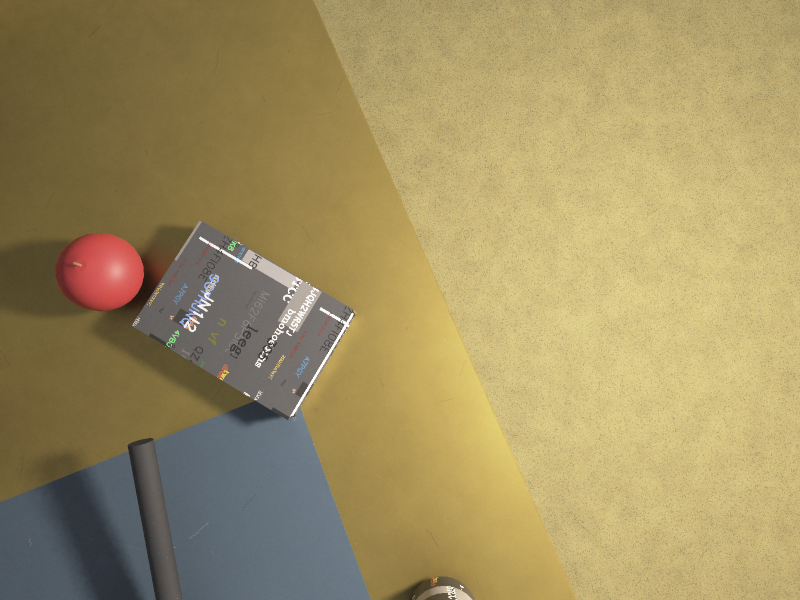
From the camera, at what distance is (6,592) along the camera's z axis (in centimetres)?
55.0

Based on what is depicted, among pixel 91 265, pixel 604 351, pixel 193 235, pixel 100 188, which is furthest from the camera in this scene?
pixel 604 351

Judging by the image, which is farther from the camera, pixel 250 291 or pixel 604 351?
pixel 604 351

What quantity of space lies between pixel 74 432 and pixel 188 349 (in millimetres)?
156

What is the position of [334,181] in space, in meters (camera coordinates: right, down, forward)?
(-0.072, -0.130, 0.607)

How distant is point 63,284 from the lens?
1.725 ft

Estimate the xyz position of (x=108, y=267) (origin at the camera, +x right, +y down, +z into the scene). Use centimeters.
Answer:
(-27.7, -3.1, 52.7)

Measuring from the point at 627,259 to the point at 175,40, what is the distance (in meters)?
1.164

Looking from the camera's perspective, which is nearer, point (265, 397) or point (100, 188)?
point (265, 397)

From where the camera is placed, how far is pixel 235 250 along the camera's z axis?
22.09 inches

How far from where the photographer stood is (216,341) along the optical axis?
549 mm

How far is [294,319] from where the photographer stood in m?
0.552

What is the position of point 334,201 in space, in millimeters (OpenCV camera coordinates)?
(-71, -107, 604)

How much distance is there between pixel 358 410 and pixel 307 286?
139mm

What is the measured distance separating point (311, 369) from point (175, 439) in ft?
0.537

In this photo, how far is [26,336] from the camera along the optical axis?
0.584 metres

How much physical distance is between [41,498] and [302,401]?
0.280 m

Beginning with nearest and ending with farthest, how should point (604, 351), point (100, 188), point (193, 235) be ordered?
point (193, 235) < point (100, 188) < point (604, 351)

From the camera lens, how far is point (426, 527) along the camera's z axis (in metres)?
0.559

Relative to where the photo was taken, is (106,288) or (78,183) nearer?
(106,288)

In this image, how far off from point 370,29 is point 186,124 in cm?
104.7

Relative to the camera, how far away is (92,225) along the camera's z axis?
600 mm

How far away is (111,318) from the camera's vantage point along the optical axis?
0.587 meters
